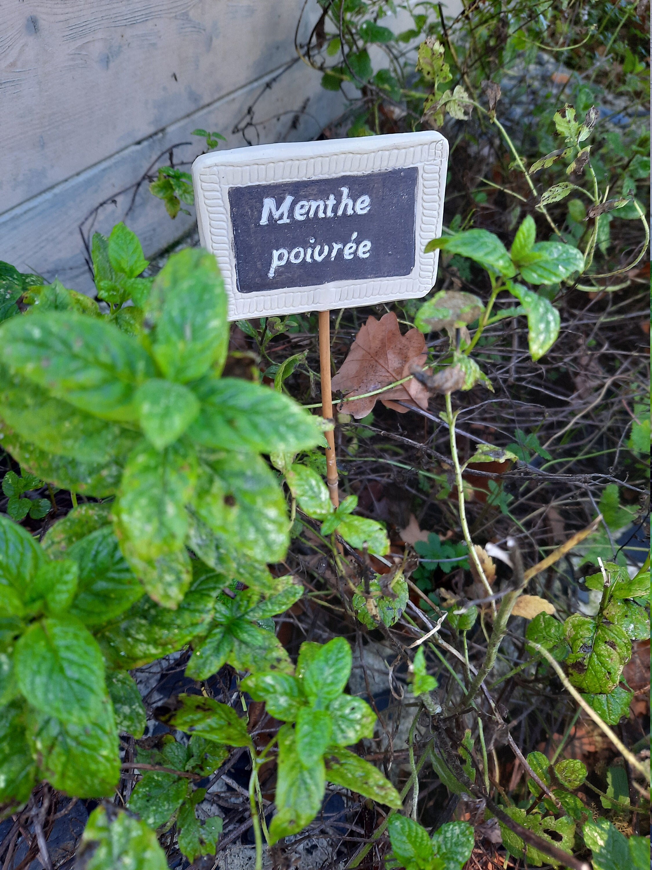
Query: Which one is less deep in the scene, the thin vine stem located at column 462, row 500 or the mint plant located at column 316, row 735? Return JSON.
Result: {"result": "mint plant"}
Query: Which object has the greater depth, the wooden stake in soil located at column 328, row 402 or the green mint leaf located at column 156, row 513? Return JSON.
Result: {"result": "wooden stake in soil"}
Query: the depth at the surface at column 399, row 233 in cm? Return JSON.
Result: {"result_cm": 29.6}
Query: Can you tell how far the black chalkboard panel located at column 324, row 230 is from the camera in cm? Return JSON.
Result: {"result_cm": 28.6}
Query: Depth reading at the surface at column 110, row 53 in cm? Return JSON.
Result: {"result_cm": 42.7}
